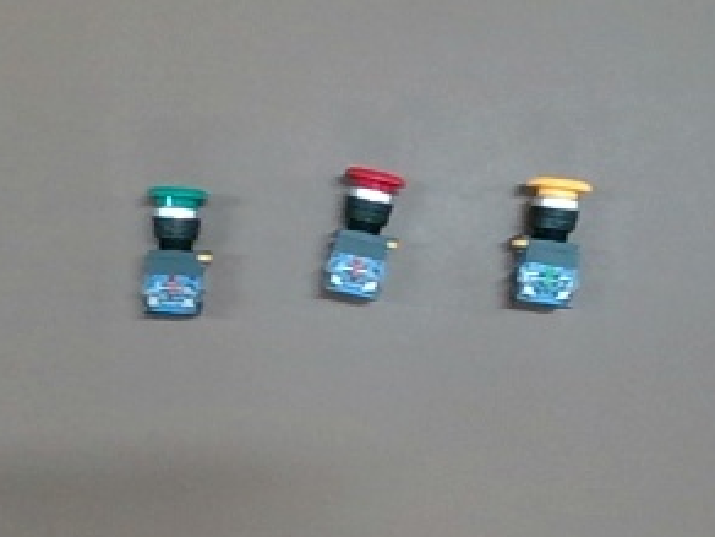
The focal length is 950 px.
i need the depth for the point at <393, 295>
[A] 198.6 centimeters
[B] 61.8 centimeters
[C] 110.8 centimeters
[D] 356.1 centimeters
B
So how far away from us is the point at <623, 229> in this picture?
[A] 122.6 centimeters
[B] 62.7 centimeters
B
the depth at the point at <397, 464>?
[A] 61.4 centimeters
[B] 41.8 centimeters
A
